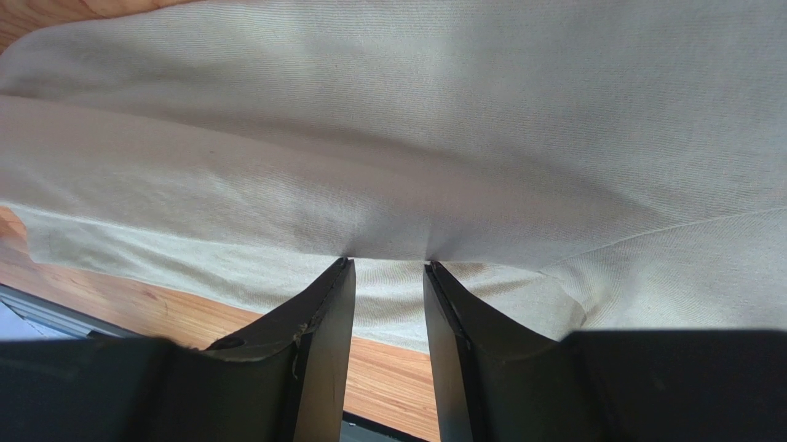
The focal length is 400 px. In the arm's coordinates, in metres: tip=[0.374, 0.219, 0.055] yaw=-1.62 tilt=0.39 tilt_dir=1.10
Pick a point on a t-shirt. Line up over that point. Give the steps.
T-shirt: at (443, 129)
Spot straight below the gripper: (405, 229)
Offset right in the image ≈ 0.010 m
Offset up in the image ≈ 0.041 m
Image right, in the arm's axes = (cos(yaw), sin(yaw)) = (cos(-1.62), sin(-1.62)) = (-0.049, -0.999)
Image up, in the arm's axes = (-sin(yaw), cos(yaw)) = (0.999, -0.049)
Move = offset right × image right + offset up × image up = 0.010 × (-0.049, -0.999) + 0.041 × (0.999, -0.049) = (0.040, -0.012) m
New position = tip + move = (0.374, 0.219) + (0.040, -0.012) = (0.414, 0.207) m
Distance to move = √(0.040² + (-0.012)²) = 0.042 m
Already lined up (within 0.02 m)? 0.042 ≥ 0.02, so no
